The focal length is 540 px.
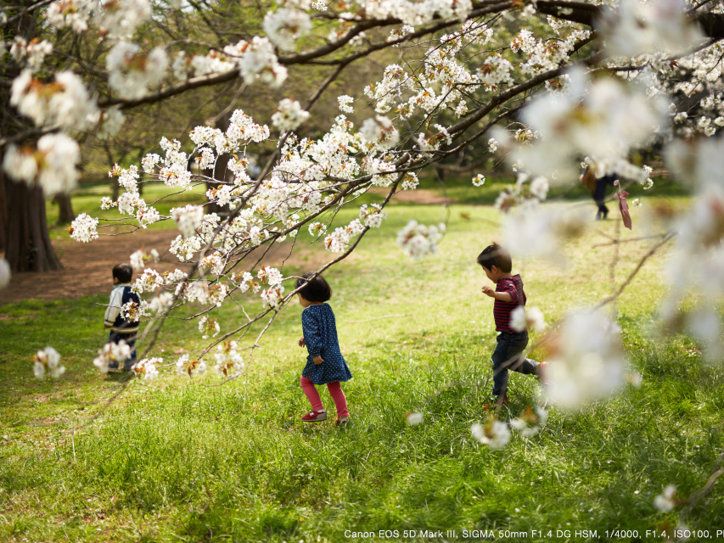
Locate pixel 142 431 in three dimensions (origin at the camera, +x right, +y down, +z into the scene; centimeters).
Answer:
(-156, 114, 387)

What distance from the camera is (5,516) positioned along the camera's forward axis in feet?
9.86

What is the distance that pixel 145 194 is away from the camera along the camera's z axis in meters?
38.9

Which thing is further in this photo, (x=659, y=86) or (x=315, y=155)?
(x=659, y=86)

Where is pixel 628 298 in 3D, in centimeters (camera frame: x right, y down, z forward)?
(376, 38, 748)

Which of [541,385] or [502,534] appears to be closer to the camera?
[502,534]

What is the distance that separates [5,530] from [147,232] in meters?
17.8

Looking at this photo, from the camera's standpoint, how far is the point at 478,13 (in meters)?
2.49

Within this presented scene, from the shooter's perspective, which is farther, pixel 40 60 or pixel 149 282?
pixel 149 282

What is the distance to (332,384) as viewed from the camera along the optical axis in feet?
13.2

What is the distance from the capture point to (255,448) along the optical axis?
3508 millimetres

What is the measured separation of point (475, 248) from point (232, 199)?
413 inches

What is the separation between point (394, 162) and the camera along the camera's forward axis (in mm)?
3338

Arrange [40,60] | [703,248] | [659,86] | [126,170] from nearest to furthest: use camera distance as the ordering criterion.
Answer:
[703,248] < [40,60] < [126,170] < [659,86]

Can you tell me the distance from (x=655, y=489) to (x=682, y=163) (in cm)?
179

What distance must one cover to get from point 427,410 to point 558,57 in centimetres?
268

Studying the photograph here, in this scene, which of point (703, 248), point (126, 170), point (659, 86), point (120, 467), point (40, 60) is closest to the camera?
point (703, 248)

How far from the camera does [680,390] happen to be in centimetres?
391

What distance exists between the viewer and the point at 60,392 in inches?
214

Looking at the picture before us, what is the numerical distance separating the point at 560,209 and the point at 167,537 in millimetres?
2461

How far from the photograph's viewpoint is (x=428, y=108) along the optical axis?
160 inches

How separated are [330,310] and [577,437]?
1.91m

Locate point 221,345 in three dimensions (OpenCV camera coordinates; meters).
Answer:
(-0.73, 0.39, 2.82)
